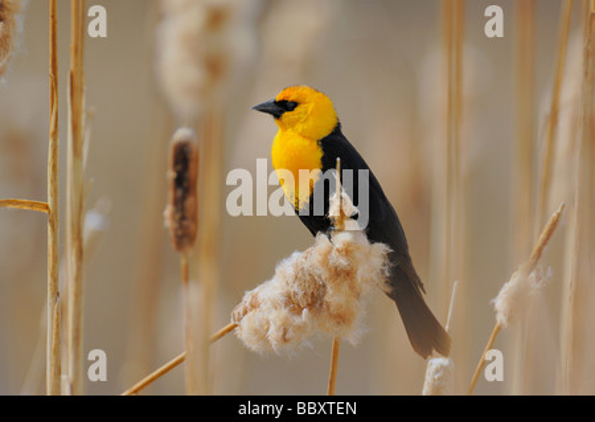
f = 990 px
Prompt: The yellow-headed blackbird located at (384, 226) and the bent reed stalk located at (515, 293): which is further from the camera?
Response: the yellow-headed blackbird

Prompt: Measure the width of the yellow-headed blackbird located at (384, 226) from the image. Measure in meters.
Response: approx. 0.069 meters

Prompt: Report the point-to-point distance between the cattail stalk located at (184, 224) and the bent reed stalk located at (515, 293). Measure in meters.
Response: approx. 0.223 meters

